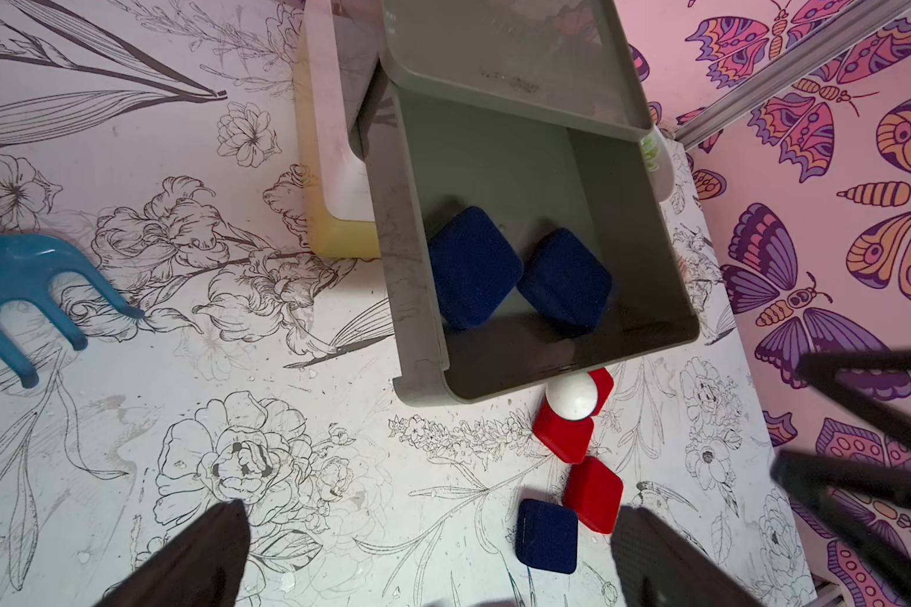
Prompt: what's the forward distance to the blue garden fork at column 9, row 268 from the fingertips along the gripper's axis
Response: 0.184 m.

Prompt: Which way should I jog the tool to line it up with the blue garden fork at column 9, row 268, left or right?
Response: Left.

